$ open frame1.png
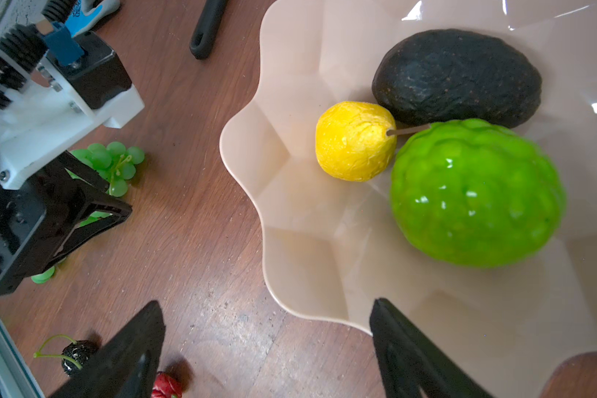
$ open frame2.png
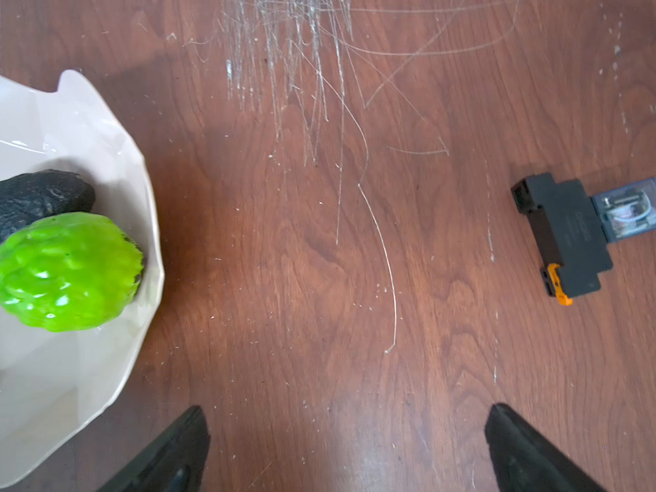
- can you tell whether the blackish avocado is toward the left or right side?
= left
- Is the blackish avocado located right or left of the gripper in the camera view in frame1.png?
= right
